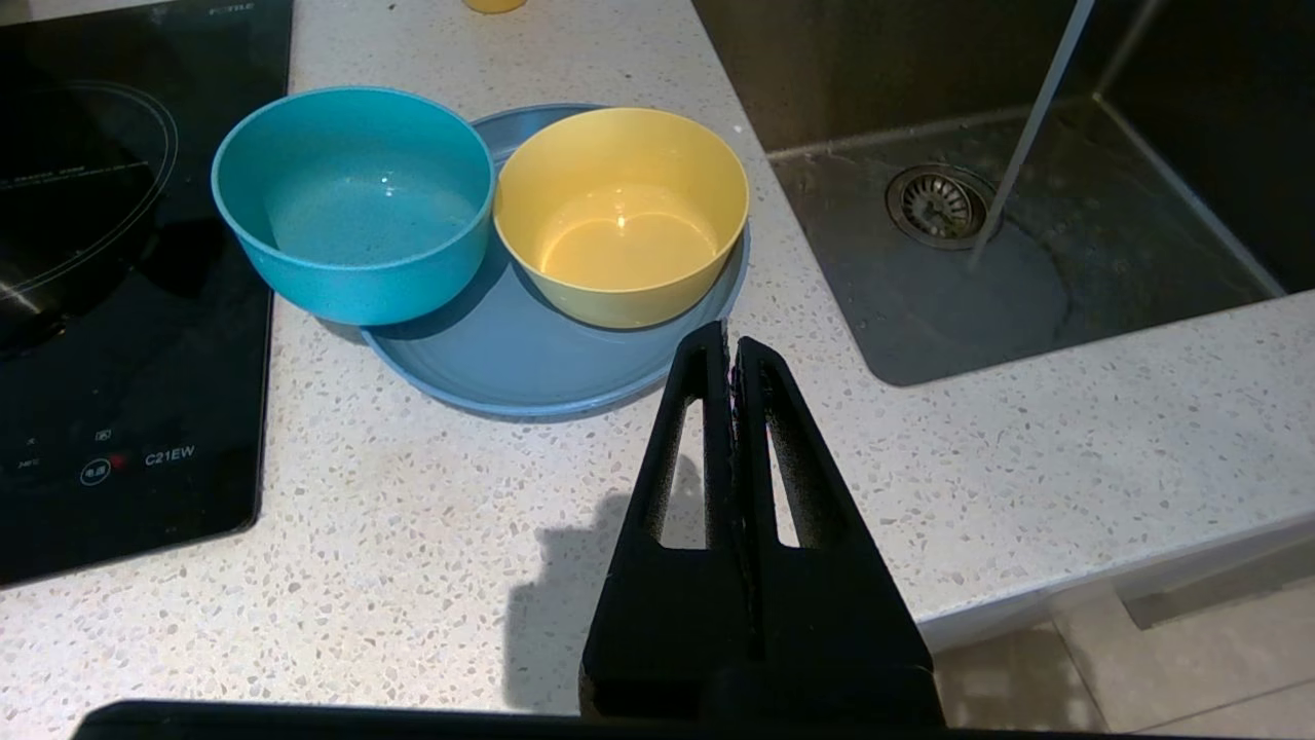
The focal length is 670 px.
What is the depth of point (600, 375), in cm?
31.6
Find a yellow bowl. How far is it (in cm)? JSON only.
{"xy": [623, 183], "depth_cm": 36.2}
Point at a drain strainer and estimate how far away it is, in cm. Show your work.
Location: (938, 196)
Edge pixels: (888, 191), (985, 218)
Size in pixels = √((985 − 888)² + (218 − 191)²) = 101 px
True size ≈ 9.5 cm
Distance from the camera = focal length × true size ÷ size in pixels = 670 × 9.5 ÷ 101 = 63.0 cm
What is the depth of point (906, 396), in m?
0.316
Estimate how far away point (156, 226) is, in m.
0.370
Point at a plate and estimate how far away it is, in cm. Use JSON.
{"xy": [504, 358], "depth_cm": 32.1}
